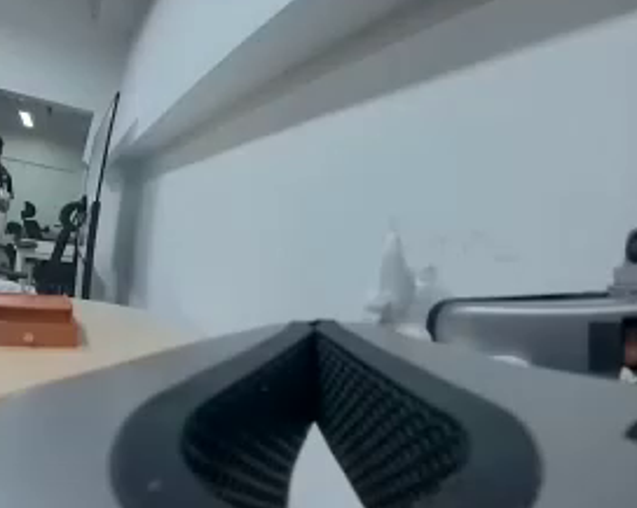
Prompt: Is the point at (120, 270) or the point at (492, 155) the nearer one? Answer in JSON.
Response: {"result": "point at (492, 155)"}

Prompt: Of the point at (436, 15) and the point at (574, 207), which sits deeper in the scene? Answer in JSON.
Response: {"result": "point at (436, 15)"}

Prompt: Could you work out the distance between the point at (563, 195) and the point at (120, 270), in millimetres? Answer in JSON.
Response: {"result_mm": 2595}

